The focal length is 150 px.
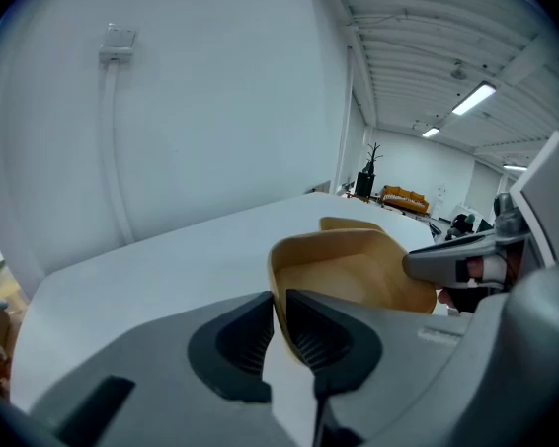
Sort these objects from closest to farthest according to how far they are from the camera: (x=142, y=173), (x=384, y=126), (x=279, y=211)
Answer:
(x=142, y=173)
(x=279, y=211)
(x=384, y=126)

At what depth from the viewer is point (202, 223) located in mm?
405

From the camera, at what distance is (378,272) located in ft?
0.517

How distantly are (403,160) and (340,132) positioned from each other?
3765 mm

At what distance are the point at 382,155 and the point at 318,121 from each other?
4228 mm

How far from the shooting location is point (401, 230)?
1.493 feet

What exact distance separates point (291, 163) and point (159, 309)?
85.9 cm

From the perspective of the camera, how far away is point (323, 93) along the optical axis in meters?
0.875

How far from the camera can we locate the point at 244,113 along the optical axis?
0.468m

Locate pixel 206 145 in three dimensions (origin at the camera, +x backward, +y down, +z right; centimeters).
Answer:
(-40.9, -24.8, -23.1)

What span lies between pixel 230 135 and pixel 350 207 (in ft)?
1.876

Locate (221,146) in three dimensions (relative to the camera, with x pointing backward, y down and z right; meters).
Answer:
(-0.452, -0.263, -0.197)

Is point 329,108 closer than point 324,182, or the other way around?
point 329,108

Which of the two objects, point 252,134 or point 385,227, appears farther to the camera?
point 252,134

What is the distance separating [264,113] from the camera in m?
0.539

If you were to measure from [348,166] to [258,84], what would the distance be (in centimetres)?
300.0

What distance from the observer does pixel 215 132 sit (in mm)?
413

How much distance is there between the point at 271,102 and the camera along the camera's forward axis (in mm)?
543

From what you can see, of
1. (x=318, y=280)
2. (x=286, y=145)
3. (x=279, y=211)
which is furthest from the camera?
(x=286, y=145)

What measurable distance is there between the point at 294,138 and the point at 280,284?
84.3cm

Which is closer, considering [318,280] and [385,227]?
[318,280]

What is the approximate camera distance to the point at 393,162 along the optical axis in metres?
3.691

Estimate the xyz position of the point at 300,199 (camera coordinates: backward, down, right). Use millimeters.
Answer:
(-685, -114, 100)
